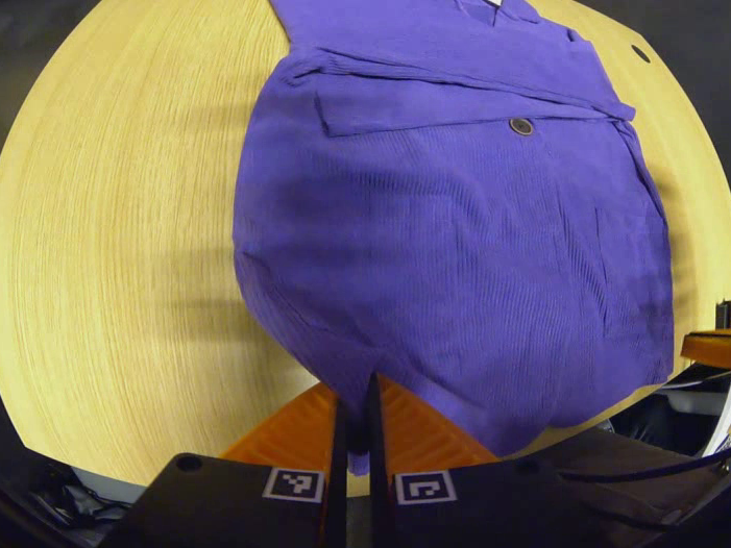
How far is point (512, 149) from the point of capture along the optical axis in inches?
10.23

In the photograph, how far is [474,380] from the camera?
0.227 m

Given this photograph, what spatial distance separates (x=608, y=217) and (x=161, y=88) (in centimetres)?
47.5

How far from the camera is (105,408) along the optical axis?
0.650 feet

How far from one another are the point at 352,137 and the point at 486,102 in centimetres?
14.1

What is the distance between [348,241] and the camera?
0.748 ft

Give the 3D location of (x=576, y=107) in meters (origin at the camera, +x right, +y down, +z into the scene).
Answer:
(0.234, -0.200, 0.268)

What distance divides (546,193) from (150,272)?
34.0cm

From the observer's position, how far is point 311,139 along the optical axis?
9.23 inches

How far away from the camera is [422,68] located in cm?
25.3

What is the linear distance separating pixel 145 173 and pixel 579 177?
0.402 m

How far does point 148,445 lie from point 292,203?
261 millimetres

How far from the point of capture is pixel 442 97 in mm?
256

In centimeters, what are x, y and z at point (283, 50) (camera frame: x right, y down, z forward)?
(-8.3, -25.3, 25.6)

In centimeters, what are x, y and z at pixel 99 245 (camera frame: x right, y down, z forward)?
(-22.1, -2.1, 21.2)

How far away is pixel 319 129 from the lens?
236mm

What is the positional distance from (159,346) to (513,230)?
11.69 inches

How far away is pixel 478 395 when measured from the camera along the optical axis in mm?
224
